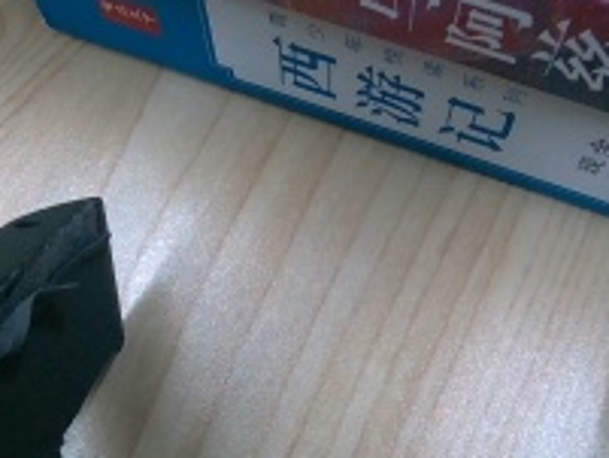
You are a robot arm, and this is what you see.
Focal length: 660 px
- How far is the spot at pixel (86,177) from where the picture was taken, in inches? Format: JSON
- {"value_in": 4.4}
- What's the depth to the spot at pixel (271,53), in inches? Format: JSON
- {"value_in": 4.0}
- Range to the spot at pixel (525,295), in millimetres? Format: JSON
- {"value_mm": 97}
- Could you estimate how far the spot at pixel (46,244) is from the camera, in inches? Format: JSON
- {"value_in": 3.0}
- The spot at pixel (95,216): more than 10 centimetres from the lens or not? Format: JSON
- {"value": false}
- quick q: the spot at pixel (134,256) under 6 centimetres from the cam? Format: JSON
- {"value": false}
